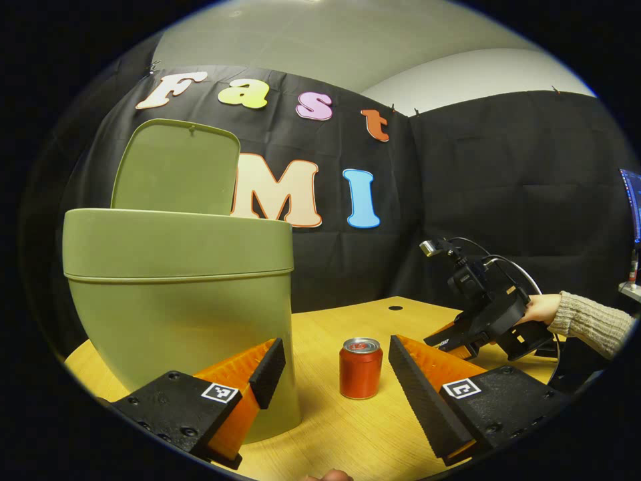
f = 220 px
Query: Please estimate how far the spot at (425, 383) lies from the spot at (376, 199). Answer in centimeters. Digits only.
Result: 89.7
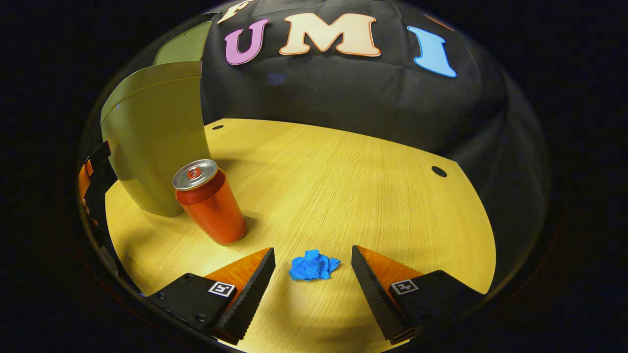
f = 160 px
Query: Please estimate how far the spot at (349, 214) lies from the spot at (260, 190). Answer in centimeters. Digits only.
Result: 15.6
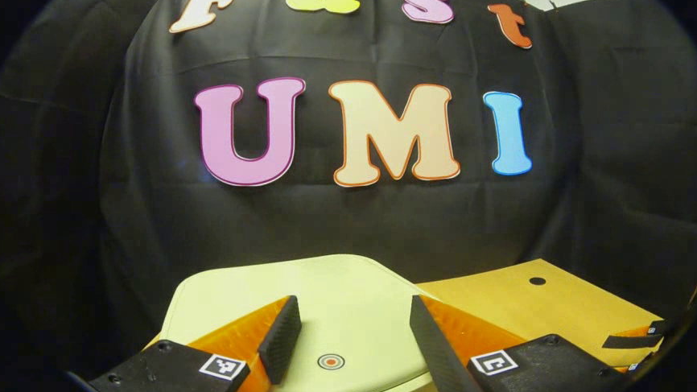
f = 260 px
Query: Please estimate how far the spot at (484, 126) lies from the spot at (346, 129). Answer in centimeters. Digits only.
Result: 40.3
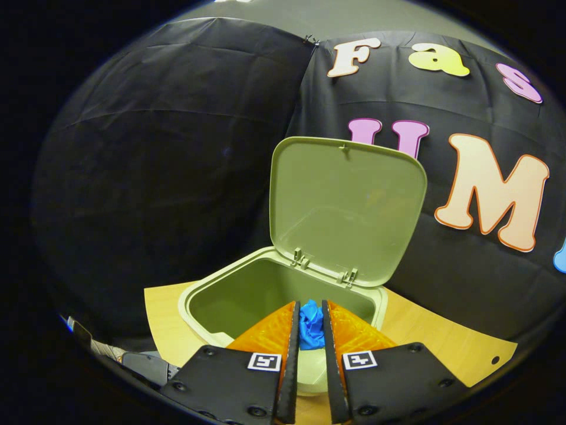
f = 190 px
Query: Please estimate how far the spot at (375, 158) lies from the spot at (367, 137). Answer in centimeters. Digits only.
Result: 51.9
